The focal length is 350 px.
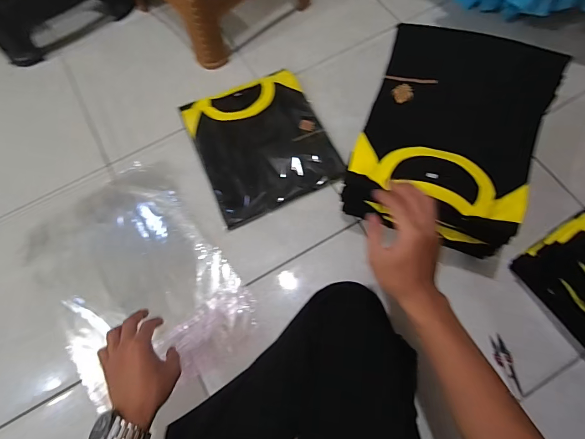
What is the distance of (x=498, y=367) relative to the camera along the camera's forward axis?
0.593m

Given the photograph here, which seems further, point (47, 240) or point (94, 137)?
point (94, 137)

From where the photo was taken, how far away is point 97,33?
35.98 inches

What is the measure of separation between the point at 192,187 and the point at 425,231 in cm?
49.7

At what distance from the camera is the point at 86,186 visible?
755mm

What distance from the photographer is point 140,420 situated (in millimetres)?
420

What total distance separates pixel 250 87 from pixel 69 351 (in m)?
0.655

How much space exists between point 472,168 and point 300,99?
1.376ft

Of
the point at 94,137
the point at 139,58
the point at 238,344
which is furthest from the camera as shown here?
the point at 139,58

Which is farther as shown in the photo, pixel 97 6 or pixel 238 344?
pixel 97 6

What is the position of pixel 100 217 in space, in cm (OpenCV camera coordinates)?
(-40.2, -0.4, 72.8)

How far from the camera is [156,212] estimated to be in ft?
2.370

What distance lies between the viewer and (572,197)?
0.680 m

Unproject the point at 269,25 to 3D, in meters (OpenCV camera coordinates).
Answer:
(-0.059, -0.509, 0.913)

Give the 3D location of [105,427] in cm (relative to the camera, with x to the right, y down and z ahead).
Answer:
(-21.9, 24.4, 40.8)

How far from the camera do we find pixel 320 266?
0.665 metres

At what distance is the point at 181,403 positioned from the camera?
597 millimetres

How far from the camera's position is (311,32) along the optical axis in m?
0.900

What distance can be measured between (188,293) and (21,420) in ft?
1.129

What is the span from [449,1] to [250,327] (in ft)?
3.095

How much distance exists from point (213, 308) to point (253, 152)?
33.3 cm

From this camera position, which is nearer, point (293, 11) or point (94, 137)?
point (94, 137)

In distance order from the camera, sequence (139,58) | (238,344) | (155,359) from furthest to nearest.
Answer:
(139,58) > (238,344) > (155,359)
